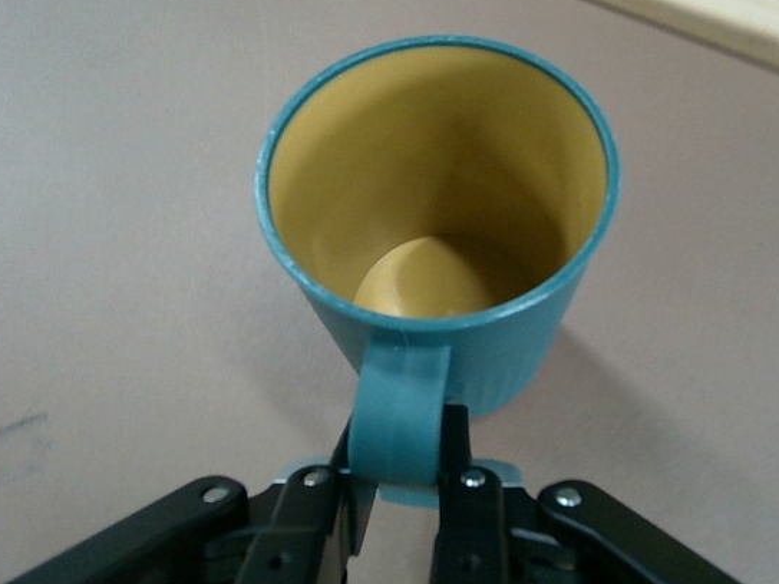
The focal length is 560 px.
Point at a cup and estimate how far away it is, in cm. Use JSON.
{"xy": [436, 181], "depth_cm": 18.3}
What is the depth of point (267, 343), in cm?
23.4
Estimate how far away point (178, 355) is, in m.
0.236
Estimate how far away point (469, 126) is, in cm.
16.0
